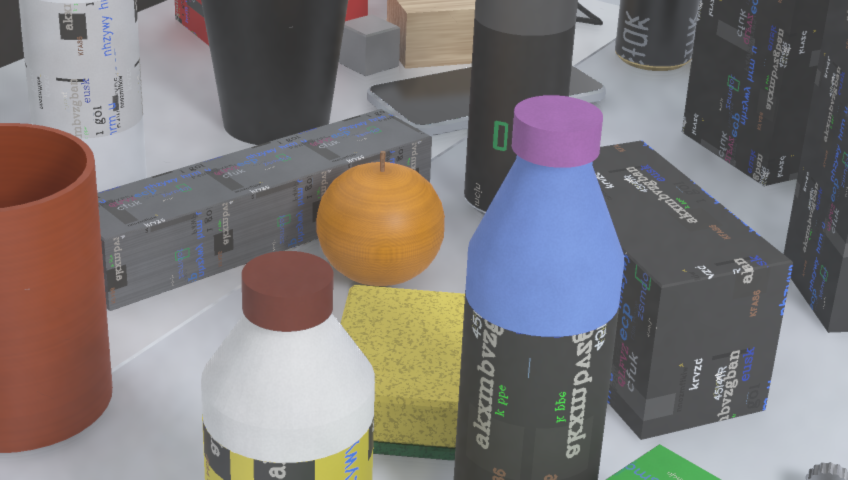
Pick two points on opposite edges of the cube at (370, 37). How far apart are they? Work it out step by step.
Actual span ≈ 4.2 cm
Edge pixels: (367, 75), (372, 15)
Span in pixels = √((372 - 367)² + (75 - 15)²) = 60 px
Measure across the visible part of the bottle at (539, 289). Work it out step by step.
Actual span ≈ 5.3 cm
Edge pixels: (466, 284), (619, 295)
Span in pixels = √((619 - 466)² + (295 - 284)²) = 153 px
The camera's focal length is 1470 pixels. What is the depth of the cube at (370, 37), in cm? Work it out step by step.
Distance = focal length · actual span / span in pixels = 1470 · 4.2 / 60 = 102.9 cm
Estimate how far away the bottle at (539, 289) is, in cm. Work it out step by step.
Distance = focal length · actual span / span in pixels = 1470 · 5.3 / 153 = 50.9 cm
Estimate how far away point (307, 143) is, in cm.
78.0
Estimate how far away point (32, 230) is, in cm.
56.1
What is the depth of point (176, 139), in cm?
87.0
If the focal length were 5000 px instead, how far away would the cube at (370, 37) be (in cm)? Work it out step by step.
Distance = focal length · actual span / span in pixels = 5000 · 4.2 / 60 = 350.0 cm
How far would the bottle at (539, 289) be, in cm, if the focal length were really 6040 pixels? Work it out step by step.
Distance = focal length · actual span / span in pixels = 6040 · 5.3 / 153 = 209.2 cm
